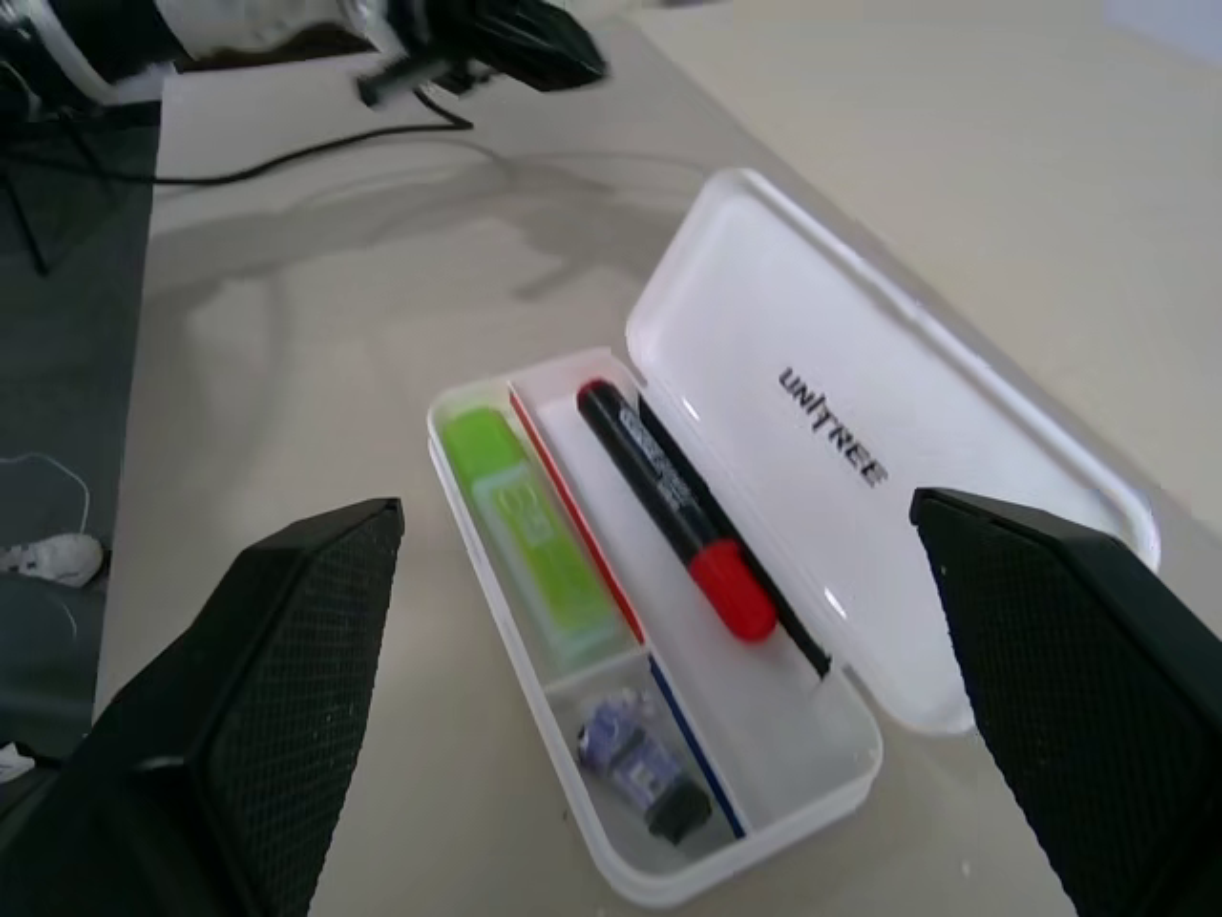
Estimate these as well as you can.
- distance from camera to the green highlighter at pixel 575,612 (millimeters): 255
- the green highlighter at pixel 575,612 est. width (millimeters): 27
